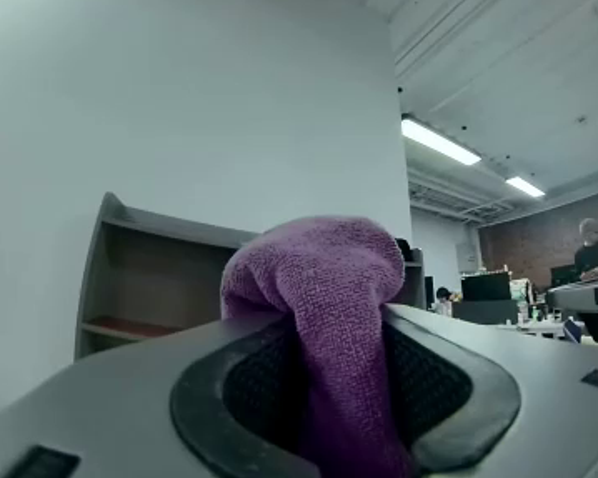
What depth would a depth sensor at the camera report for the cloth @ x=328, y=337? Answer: 86 mm.
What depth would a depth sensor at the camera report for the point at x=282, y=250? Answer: 97 mm.
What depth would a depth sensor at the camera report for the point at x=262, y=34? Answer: 853 mm.
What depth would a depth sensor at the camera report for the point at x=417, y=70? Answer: 1679 mm.
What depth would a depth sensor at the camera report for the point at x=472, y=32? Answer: 1180 mm.
